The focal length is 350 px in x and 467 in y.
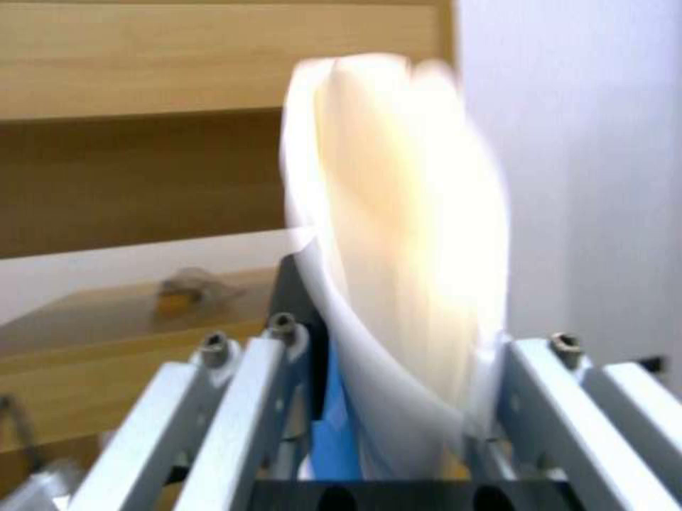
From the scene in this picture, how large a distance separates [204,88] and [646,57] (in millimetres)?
1637

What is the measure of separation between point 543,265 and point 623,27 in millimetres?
711

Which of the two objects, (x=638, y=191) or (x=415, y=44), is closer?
(x=415, y=44)

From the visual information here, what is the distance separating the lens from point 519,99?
119.0 centimetres

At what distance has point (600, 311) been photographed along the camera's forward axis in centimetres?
133.7

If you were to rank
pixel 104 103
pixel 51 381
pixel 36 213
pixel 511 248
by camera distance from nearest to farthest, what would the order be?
pixel 104 103
pixel 51 381
pixel 36 213
pixel 511 248

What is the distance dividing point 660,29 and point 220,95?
5.522ft

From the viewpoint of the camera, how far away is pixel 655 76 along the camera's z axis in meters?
1.296

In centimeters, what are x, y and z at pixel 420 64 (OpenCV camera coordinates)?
(9.1, -16.6, 39.3)

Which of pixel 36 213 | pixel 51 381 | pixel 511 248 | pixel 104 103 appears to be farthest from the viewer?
pixel 511 248

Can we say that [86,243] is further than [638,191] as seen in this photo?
No

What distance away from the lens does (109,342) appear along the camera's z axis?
475 millimetres

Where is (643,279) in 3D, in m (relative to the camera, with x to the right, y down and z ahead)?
(1.205, 0.064, 1.369)

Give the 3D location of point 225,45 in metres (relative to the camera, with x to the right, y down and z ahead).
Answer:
(-0.120, -0.165, 0.357)

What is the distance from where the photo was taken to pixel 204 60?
0.354 m

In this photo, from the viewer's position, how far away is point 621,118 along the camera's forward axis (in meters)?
1.282

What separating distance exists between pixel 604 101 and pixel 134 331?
1562 millimetres

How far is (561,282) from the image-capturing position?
1290mm

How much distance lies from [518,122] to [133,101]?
1209 millimetres

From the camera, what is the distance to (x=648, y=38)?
1273 mm

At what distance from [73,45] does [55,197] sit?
42.7cm

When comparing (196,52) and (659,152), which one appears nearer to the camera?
(196,52)

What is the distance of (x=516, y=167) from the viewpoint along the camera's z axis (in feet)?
3.972
